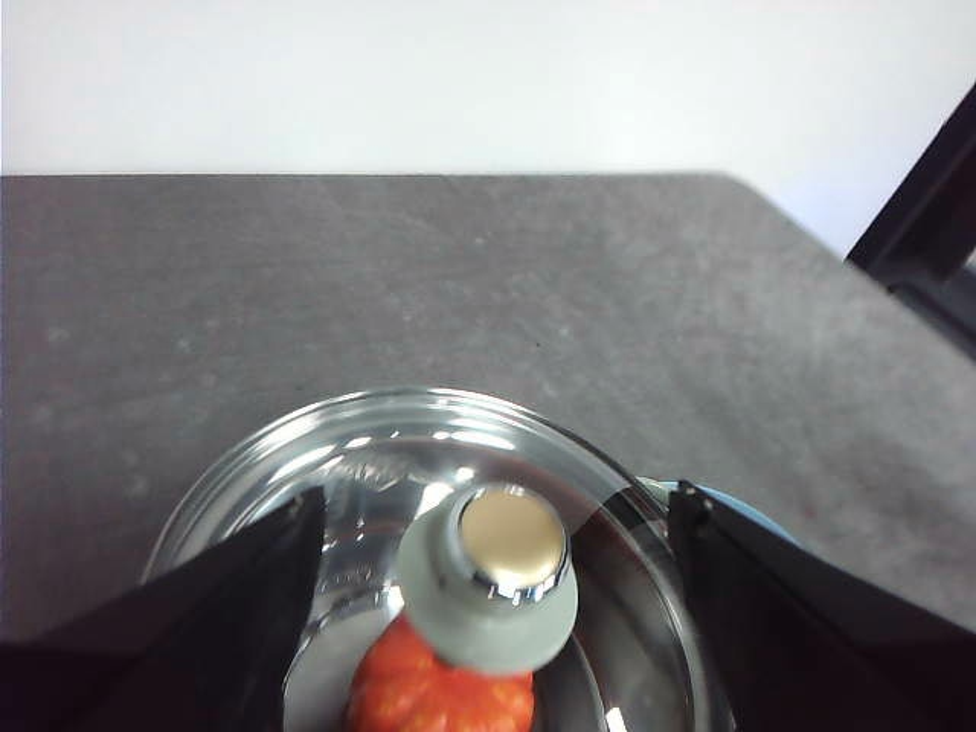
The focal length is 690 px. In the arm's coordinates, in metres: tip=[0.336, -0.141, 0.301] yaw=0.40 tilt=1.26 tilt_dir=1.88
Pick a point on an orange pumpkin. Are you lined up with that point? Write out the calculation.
Orange pumpkin: pixel (444, 694)
Where the gripper would land if it went straight down: below the image
Offset right in the image ≈ 0.023 m
Offset up in the image ≈ 0.042 m
Image right, in the arm's axes = (cos(yaw), sin(yaw)) = (cos(0.40), sin(0.40)) = (0.921, 0.389)
Image up, in the arm's axes = (-sin(yaw), cos(yaw)) = (-0.389, 0.921)
Move = offset right × image right + offset up × image up = 0.023 × (0.921, 0.389) + 0.042 × (-0.389, 0.921) = (0.005, 0.048) m
New position = tip + move = (0.336, -0.141) + (0.005, 0.048) = (0.341, -0.093) m
Length of the move = √(0.005² + 0.048²) = 0.048 m
Lined up (within 0.02 m)? 0.048 ≥ 0.02, so no
